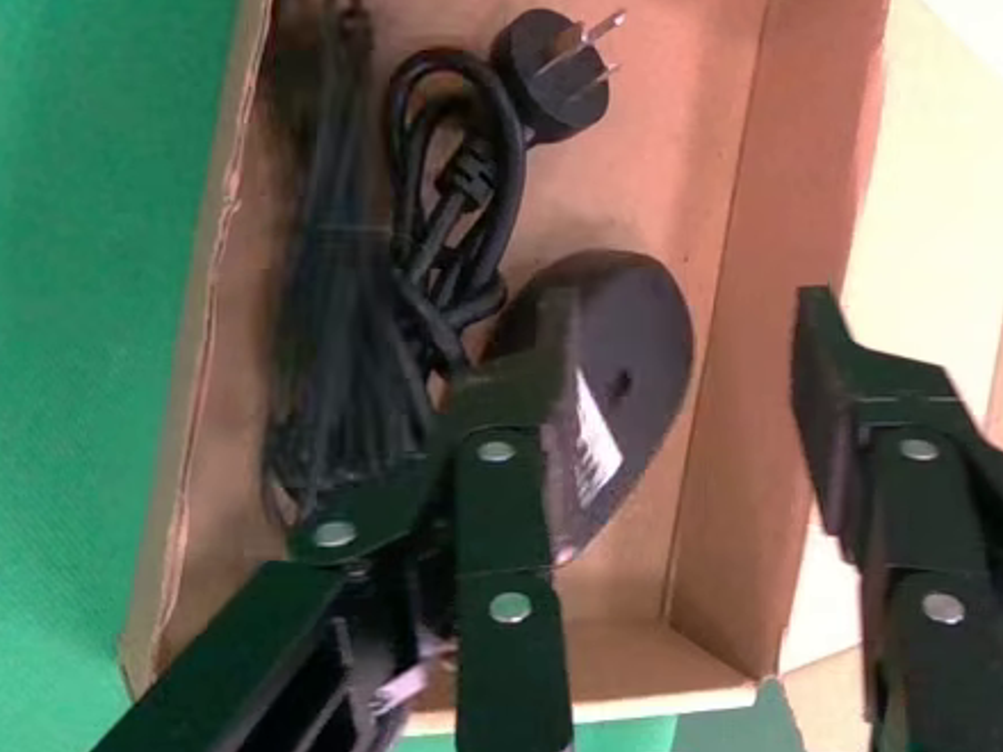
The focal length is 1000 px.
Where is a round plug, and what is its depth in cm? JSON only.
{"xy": [550, 64], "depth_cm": 26.0}
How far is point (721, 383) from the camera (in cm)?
31.8
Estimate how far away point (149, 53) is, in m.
0.227
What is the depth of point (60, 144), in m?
0.219
